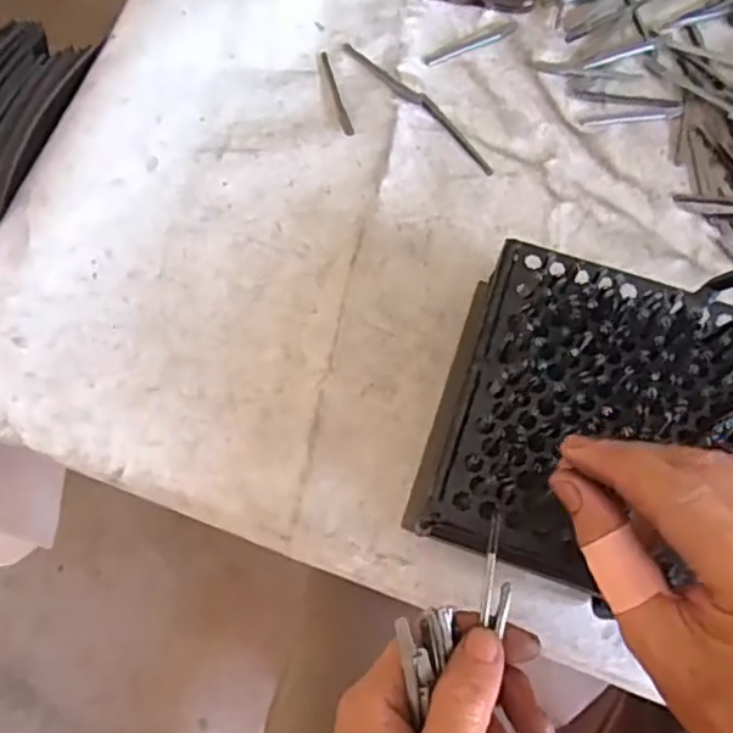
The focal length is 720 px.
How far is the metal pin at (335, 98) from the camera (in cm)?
45.0
